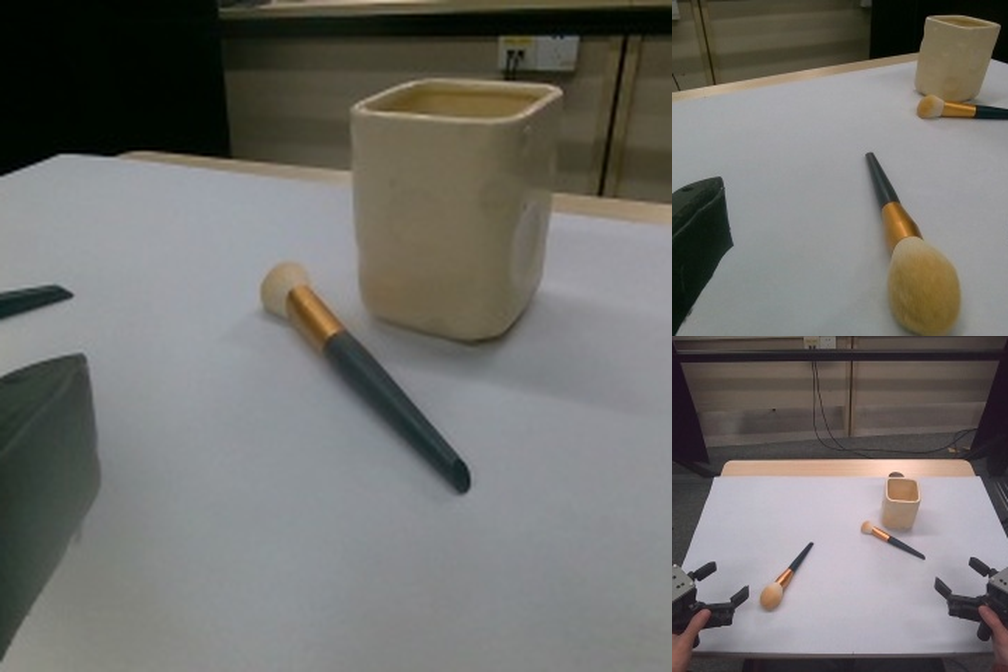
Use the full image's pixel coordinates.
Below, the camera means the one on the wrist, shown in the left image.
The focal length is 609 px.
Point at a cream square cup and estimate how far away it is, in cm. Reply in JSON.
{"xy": [454, 202], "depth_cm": 25.8}
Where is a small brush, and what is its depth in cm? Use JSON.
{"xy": [364, 370], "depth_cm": 26.5}
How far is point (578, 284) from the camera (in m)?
0.34
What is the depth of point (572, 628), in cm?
17.3
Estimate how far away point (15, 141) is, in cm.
117.4
